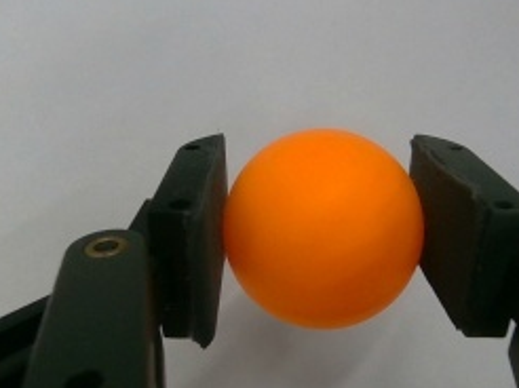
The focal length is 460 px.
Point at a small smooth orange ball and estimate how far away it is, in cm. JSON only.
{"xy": [321, 209], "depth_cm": 9.5}
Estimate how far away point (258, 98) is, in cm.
16.6
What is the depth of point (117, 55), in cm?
16.6
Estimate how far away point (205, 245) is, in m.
0.09
